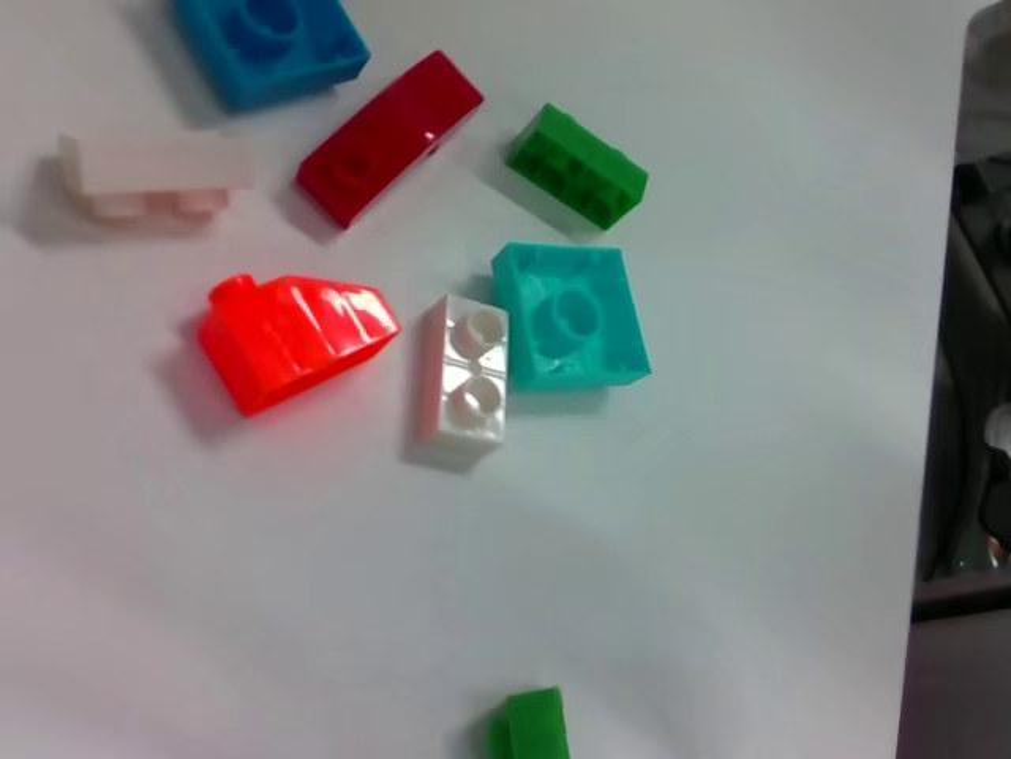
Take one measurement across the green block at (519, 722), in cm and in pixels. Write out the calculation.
Real size ≈ 1.5 cm
Edges: (488, 722), (564, 722)
Apparent size = 564 − 488 = 76 px
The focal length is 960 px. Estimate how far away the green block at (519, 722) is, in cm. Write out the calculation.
Depth = focal length × real size / apparent size = 960 × 1.5 / 76 = 18.9 cm
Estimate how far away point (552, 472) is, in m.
0.21
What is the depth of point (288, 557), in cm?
17.9
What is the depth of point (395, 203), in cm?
21.6
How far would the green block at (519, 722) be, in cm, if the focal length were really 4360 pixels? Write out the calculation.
Depth = focal length × real size / apparent size = 4360 × 1.5 / 76 = 86.1 cm
